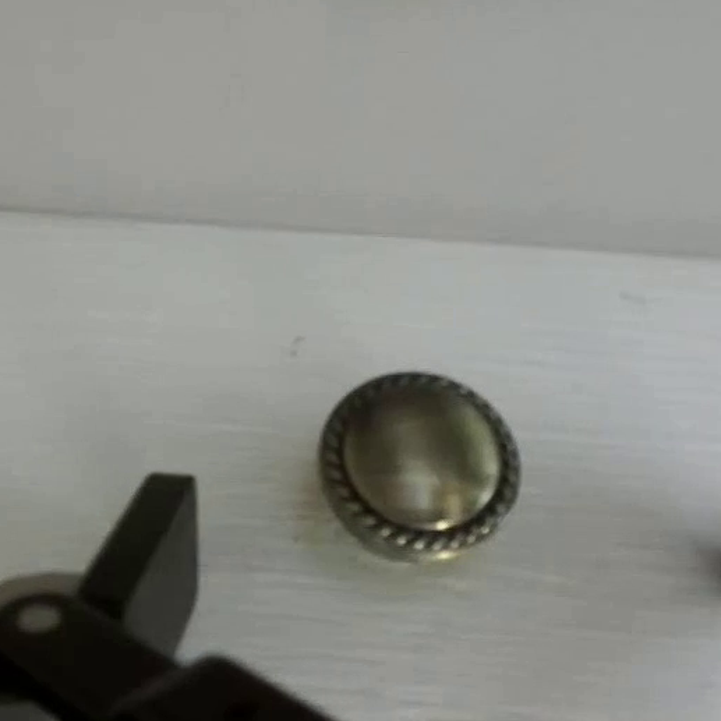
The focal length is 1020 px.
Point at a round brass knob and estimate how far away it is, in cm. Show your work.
Position in the image: (420, 459)
Edges: (318, 465), (519, 465)
Span in the image = 519 - 318 = 201 px
Real span ≈ 3.4 cm
Distance = focal length * real span / span in the image = 1020 * 3.4 / 201 = 17.3 cm
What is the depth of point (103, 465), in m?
0.192
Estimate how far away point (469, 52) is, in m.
0.245
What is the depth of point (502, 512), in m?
0.174
